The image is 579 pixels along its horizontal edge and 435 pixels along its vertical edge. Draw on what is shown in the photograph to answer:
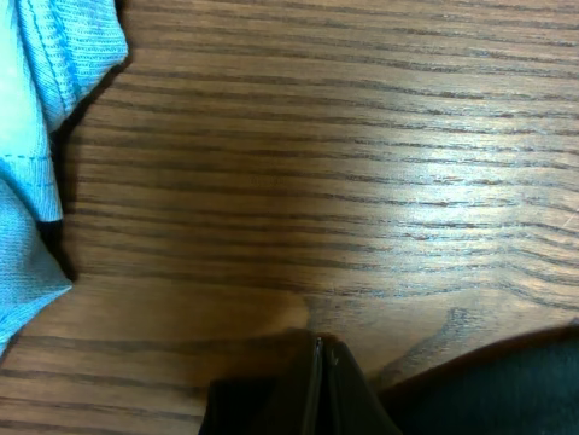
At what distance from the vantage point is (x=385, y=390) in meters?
0.10

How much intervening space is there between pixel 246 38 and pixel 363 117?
0.03 m

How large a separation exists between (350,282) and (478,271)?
3.2cm

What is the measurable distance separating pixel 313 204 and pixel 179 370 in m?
0.05

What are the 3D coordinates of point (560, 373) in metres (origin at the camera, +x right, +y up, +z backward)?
(0.067, -0.039, -0.090)

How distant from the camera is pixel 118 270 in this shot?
10.3 cm

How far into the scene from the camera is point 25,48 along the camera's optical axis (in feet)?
0.28

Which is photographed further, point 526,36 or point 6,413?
point 6,413

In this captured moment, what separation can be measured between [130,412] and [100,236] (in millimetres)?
46

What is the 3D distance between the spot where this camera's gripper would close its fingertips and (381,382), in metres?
0.02

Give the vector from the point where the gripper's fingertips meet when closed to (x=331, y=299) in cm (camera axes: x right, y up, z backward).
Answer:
(0.2, 1.4, -0.2)

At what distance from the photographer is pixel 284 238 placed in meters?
0.10

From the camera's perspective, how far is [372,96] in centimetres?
9.3

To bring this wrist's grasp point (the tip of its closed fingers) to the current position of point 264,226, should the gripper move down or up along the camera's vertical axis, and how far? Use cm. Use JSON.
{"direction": "up", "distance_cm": 3.2}

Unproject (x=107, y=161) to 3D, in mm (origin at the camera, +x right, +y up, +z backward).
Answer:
(-45, 14, -102)

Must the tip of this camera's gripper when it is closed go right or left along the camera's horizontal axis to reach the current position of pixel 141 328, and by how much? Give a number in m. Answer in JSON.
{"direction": "left", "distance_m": 0.046}

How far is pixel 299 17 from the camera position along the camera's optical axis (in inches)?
3.71

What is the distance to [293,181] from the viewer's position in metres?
0.10

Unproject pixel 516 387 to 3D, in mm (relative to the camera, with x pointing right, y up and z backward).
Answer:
(56, -42, -91)

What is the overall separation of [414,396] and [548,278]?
0.145 feet

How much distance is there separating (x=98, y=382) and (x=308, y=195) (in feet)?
0.24

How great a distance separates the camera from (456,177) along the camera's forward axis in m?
0.09

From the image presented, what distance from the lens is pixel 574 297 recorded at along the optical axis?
0.09 m
